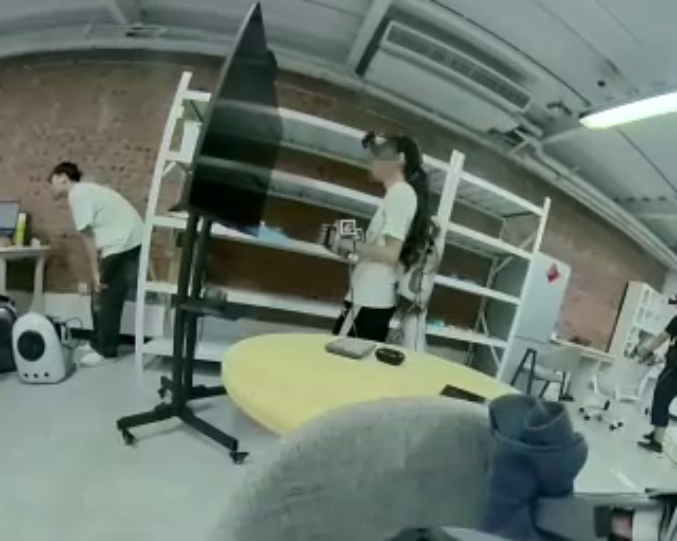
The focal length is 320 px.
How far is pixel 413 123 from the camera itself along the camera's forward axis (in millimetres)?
2911

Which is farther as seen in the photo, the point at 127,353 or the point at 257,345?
the point at 127,353

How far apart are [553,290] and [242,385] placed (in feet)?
9.79

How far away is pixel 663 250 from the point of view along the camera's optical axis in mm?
3138

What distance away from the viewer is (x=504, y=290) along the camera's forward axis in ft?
9.05

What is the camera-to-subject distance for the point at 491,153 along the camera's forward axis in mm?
3043

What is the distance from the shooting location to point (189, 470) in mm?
1113

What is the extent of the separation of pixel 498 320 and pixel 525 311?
1.027ft

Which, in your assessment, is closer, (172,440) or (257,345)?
(257,345)

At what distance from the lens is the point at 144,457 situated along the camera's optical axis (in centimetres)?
114.4

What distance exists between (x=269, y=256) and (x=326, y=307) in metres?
0.68

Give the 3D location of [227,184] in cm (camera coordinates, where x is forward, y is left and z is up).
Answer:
(129.4, 42.6, 33.7)

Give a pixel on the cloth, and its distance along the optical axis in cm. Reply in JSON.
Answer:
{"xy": [536, 461], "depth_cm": 15.4}

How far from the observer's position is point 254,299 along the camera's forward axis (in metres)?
2.19

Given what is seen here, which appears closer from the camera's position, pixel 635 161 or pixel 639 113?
pixel 639 113

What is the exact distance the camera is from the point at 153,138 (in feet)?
8.53

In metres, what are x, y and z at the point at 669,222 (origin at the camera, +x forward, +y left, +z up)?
(3.039, -4.276, 1.020)

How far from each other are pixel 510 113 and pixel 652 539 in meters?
3.05
